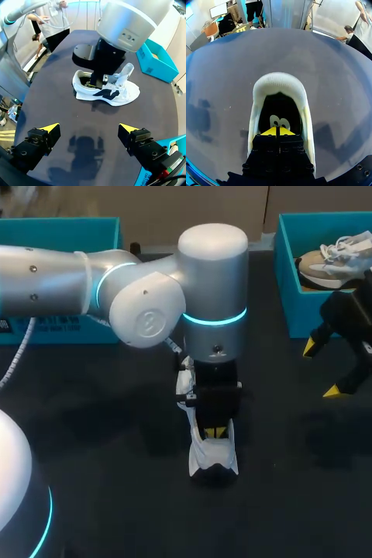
**How far is the spot at 98,135 located from the shoe @ 115,93 in millimetres?**
171mm.

**Where along the depth axis is the shoe @ 115,93, counting from the camera in millimetres?**
296mm.

**need distance the spot at 116,108 to the spot at 55,33
Report lengths in millimetres.**
989mm.

**In this picture, how far from the camera is the spot at 55,33 in millimetres?**
692mm.

**Please tell me the depth of the spot at 49,68 as seen from the camera. Report lengths in millimetres.**
427mm.

